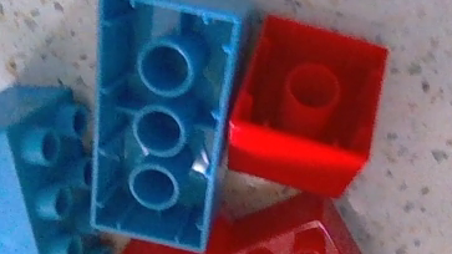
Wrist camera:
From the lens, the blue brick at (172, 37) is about 10.8 cm away.
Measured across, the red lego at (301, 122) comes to 3.2 cm.
